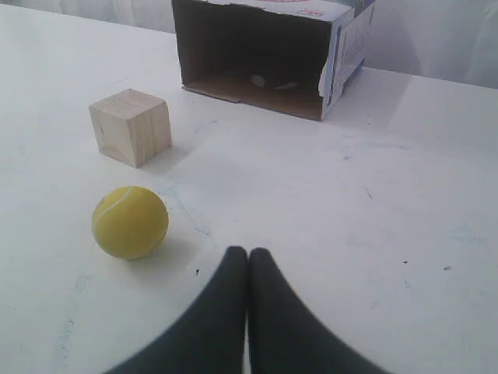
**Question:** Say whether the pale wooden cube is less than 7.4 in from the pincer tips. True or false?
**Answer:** False

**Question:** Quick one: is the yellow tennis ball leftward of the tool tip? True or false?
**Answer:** True

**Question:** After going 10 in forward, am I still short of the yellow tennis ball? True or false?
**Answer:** False

